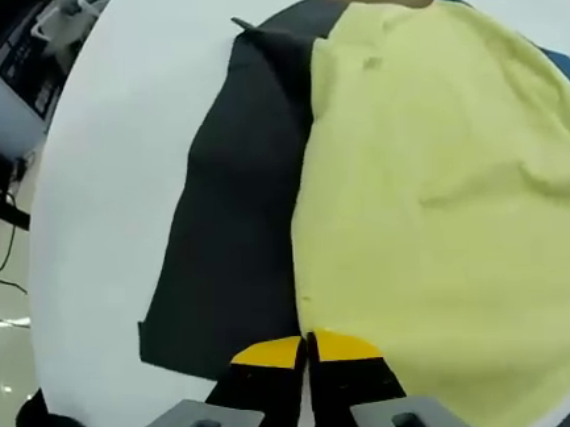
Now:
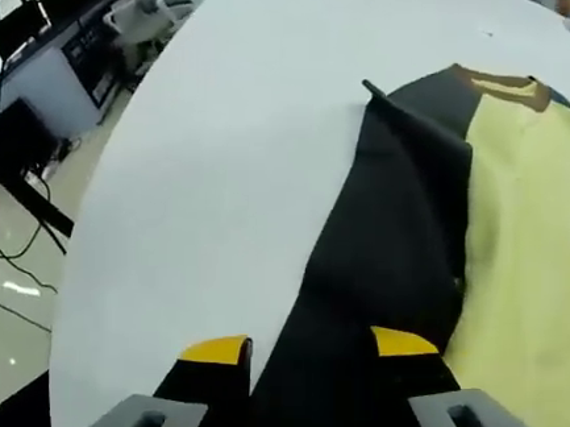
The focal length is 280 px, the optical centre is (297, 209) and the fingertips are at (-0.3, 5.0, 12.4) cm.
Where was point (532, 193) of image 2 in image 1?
[398, 67]
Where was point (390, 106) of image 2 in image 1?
[250, 30]
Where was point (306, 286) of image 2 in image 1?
[188, 173]
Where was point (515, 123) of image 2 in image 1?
[381, 18]
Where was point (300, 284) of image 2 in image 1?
[186, 172]
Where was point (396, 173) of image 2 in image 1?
[260, 81]
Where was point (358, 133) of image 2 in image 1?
[229, 60]
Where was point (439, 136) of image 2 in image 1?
[287, 39]
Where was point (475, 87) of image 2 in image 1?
[345, 0]
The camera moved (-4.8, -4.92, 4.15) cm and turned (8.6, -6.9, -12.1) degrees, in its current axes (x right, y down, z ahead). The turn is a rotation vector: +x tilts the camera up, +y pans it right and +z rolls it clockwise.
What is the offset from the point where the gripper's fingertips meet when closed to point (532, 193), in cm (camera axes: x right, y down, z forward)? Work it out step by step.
Match in image 1: (398, 67)
Lens distortion: too large to triangulate
Depth ~ 14.5 cm
Right of the camera ~ 16.6 cm
Down from the camera ~ -1.2 cm
From the fingertips = (right, down, depth) - fingertips = (16.6, -1.2, 14.5) - (-0.3, 5.0, 12.4) = (16.9, -6.2, 2.1) cm
Is that point where the fingertips would close? no
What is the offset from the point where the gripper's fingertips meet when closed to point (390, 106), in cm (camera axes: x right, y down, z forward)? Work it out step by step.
Match in image 1: (250, 30)
Lens distortion: too large to triangulate
Depth ~ 17.0 cm
Right of the camera ~ 6.2 cm
Down from the camera ~ -6.9 cm
From the fingertips = (right, down, depth) - fingertips = (6.2, -6.9, 17.0) - (-0.3, 5.0, 12.4) = (6.5, -11.9, 4.6) cm
Is that point where the fingertips would close? no
